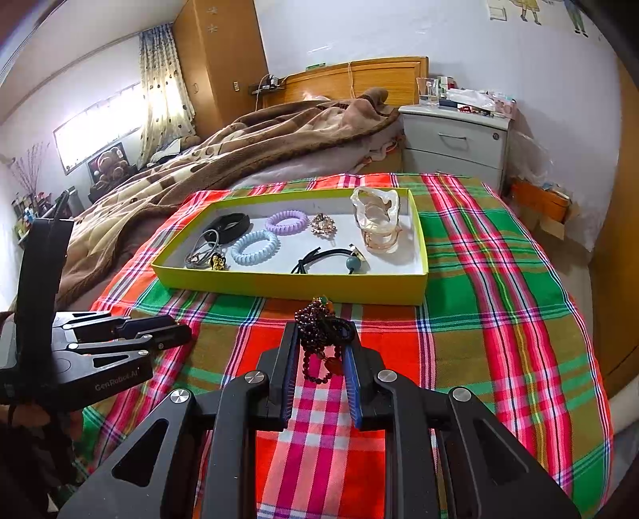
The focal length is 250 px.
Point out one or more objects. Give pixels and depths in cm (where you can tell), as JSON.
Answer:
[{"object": "dark beaded bracelet", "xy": [315, 326]}, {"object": "yellow-green tray", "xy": [288, 286], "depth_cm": 19.4}]

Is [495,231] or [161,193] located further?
[161,193]

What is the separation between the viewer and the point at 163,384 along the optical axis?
0.509 feet

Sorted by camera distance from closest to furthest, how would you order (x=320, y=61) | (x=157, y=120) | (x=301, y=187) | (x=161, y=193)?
(x=301, y=187)
(x=161, y=193)
(x=320, y=61)
(x=157, y=120)

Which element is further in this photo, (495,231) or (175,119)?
(175,119)

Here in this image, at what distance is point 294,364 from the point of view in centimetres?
9.5

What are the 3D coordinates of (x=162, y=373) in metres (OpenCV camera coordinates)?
(-0.131, 0.089, 0.164)

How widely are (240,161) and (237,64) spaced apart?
172.5cm

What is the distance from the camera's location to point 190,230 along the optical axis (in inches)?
11.73

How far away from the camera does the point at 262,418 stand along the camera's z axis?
0.066m

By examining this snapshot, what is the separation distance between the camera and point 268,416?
0.066 m

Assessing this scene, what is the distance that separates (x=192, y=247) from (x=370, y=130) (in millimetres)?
662

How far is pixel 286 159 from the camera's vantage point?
609 millimetres

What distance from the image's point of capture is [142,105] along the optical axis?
1.554 metres

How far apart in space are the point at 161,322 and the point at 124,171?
7.292ft

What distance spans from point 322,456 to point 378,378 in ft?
0.267

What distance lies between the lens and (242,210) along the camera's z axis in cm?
33.3

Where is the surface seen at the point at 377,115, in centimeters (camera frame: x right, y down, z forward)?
(22.5, -57.4, 77.4)
